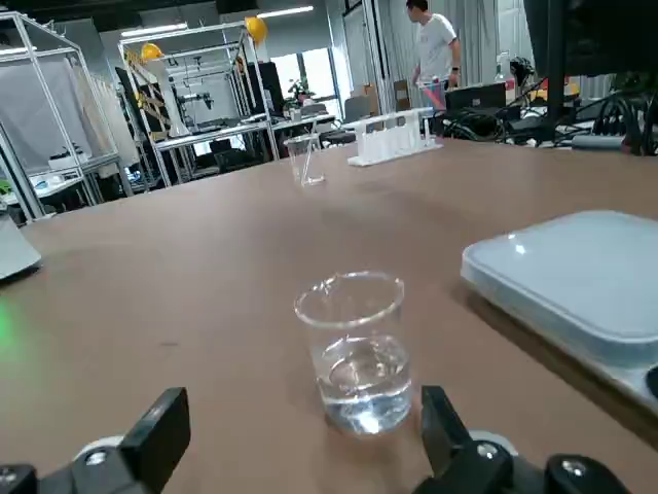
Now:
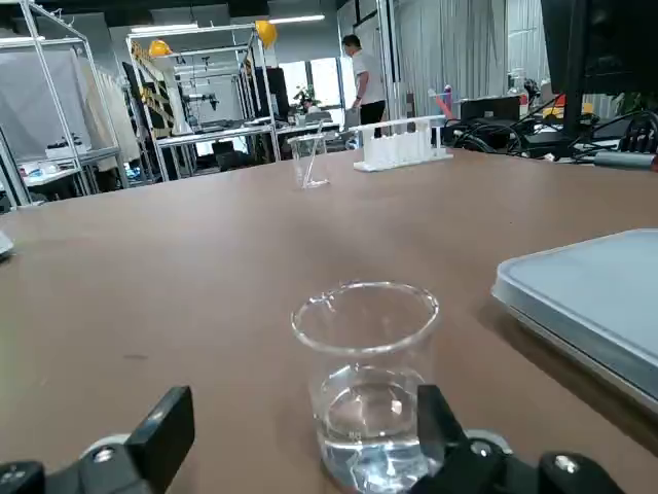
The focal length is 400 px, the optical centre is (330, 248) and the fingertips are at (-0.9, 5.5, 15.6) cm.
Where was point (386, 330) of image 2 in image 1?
[366, 307]
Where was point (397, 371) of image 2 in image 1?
[377, 338]
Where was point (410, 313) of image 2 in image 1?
[384, 293]
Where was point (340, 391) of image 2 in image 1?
[338, 360]
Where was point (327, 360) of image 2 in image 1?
[321, 330]
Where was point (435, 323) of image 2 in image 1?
[401, 299]
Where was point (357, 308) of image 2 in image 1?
[344, 292]
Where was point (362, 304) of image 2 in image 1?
[348, 289]
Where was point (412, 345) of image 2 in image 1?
[386, 316]
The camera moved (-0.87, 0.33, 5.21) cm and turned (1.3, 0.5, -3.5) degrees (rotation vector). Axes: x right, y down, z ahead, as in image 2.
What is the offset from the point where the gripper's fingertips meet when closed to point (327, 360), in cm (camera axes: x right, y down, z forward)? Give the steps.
Match in image 1: (321, 330)
Lens distortion: small
With the camera's turn undone = (321, 330) rotated by (-1.3, -0.5, 3.5) degrees = (312, 339)
Shift in y = 339 - 360 = -21 px
Pixels from centre = 339 - 248 = 91 px
Depth = (focal length * move down - pixels from centre * move ahead) / shift = (400 * 0.33 - 91 * 5.21) / (-21) = (132 - 474.11) / (-21) = -342.11 / (-21) = 16.3 cm
Right of the camera = (x - centre x) * depth / focal length = (327 - 330) * 16.3 / 400 = -0.1 cm
Down from the camera = (y - centre y) * depth / focal length = (360 - 248) * 16.3 / 400 = 4.6 cm
From the fingertips = (right, down, depth) - fingertips = (-0.1, 4.6, 16.3) - (-0.9, 5.5, 15.6) = (0.8, -0.9, 0.7) cm
If I closed now, would that point be between the fingertips? maybe
